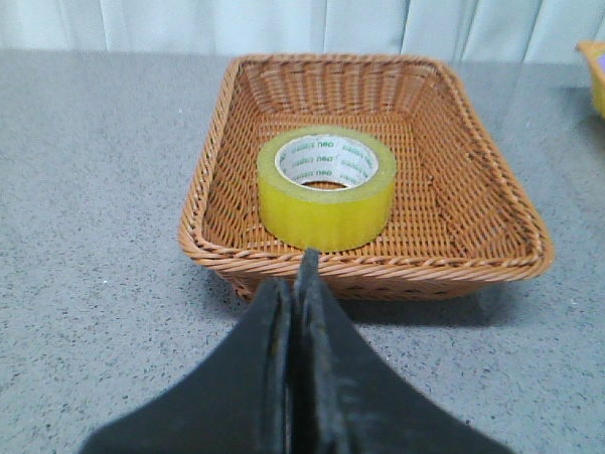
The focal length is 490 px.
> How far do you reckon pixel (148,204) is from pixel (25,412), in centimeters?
19.9 cm
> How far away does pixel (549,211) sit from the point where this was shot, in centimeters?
45.7 cm
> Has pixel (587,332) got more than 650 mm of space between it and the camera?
No
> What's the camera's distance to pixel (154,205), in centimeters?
44.2 cm
